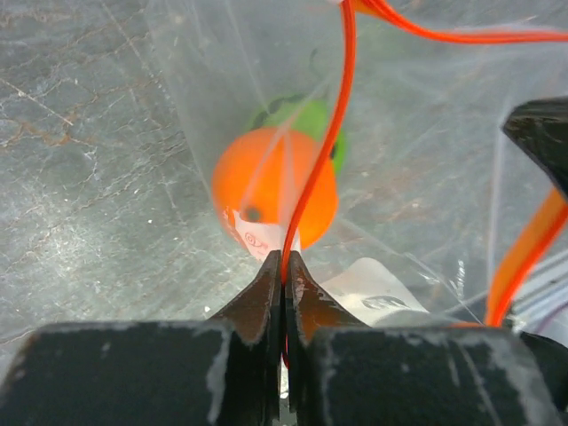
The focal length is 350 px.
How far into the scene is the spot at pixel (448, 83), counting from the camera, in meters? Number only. 0.388
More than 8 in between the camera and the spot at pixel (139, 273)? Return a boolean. true
